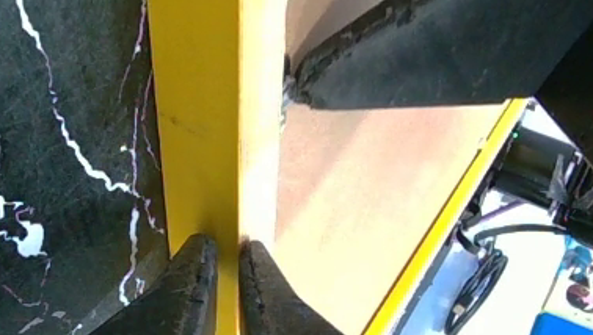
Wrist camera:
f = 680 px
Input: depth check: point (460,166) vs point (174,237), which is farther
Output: point (460,166)
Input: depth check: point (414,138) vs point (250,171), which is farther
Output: point (414,138)
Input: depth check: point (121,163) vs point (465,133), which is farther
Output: point (465,133)
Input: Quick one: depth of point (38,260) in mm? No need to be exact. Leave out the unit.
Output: 115
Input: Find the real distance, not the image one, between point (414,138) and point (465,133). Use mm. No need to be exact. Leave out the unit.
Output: 101
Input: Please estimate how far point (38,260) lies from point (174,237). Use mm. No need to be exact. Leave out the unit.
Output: 37
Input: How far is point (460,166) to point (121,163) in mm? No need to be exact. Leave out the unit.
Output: 314
